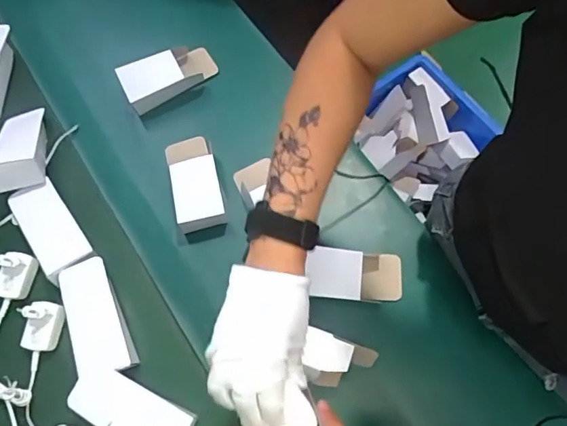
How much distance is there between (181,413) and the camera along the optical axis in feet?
1.84

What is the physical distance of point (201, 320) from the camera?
65.2 cm

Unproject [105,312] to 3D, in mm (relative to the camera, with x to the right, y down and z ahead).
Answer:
(-221, 124, 595)

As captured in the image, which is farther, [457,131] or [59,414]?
[457,131]

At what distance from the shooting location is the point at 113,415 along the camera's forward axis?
552 millimetres

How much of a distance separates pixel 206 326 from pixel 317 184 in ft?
1.12

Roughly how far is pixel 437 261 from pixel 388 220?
8.6cm

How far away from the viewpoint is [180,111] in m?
0.76

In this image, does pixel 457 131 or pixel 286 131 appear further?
pixel 457 131

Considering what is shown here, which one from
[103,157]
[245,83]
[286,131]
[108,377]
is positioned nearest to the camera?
[286,131]

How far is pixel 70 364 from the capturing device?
24.27 inches

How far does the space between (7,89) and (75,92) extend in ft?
0.32

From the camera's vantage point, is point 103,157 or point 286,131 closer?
point 286,131

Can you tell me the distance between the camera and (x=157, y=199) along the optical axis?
696 millimetres

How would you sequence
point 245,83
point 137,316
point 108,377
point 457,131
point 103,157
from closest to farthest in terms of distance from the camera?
point 108,377 → point 137,316 → point 103,157 → point 245,83 → point 457,131

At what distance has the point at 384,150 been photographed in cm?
118.3

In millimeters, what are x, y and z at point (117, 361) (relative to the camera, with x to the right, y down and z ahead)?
(-201, 180, 579)

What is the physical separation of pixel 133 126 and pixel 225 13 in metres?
0.24

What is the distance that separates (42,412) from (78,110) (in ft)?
1.44

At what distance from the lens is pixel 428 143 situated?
3.919ft

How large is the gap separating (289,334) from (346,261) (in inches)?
9.54

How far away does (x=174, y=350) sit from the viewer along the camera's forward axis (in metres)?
0.63

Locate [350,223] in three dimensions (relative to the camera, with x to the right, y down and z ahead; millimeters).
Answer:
(93, 15, 666)
